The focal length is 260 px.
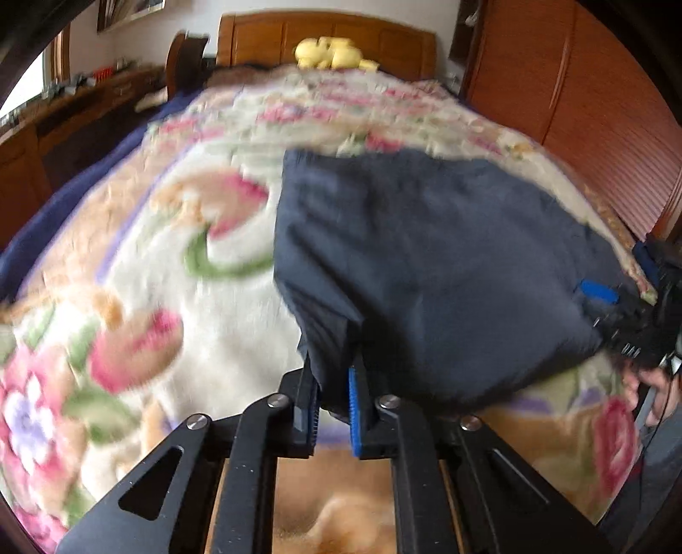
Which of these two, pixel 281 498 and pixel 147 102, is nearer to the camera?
pixel 281 498

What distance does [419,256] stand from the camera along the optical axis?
0.152m

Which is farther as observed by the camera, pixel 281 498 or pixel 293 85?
pixel 293 85

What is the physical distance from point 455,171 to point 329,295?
21.7 centimetres

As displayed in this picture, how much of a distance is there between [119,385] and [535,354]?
263 mm

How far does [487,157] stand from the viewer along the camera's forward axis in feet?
1.627

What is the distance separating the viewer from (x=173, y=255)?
0.679ft

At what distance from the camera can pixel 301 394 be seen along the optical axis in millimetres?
81

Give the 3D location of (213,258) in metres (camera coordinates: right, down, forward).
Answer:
(-0.104, -0.023, 0.208)

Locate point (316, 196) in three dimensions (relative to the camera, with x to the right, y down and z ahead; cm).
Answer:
(-1.3, -6.4, 18.3)

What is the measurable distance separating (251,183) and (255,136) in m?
0.190

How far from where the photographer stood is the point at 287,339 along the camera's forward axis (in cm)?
16.7

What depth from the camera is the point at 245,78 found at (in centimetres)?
93.6

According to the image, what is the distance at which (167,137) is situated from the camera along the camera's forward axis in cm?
42.5

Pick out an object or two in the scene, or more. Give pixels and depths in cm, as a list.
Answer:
- large dark navy garment [426, 264]: 14.8 cm

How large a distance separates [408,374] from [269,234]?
0.174m

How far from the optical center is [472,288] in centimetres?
14.1

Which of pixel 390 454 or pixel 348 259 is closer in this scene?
pixel 390 454
